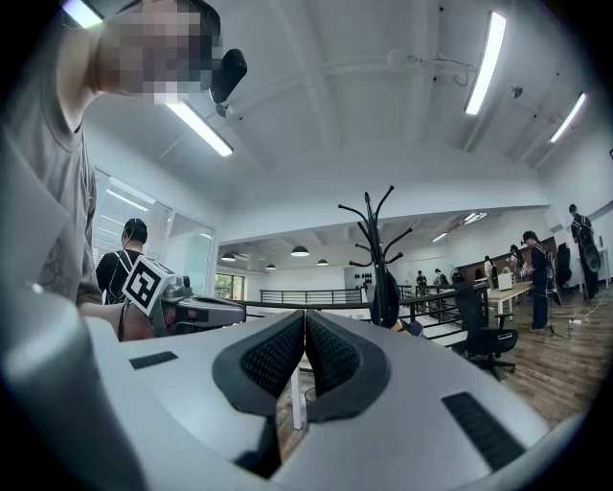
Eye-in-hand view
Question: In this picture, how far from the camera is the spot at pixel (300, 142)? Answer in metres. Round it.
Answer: It's 2.3 m away.

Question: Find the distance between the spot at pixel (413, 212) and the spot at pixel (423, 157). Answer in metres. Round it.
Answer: Close to 1.2 m.

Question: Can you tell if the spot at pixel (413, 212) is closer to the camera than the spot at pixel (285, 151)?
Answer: yes

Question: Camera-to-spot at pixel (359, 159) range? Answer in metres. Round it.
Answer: Estimated at 2.3 m.

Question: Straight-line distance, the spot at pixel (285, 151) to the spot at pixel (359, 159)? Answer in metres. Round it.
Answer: Somewhere around 1.4 m.

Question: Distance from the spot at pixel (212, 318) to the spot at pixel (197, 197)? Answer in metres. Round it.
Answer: Straight line: 3.1 m.

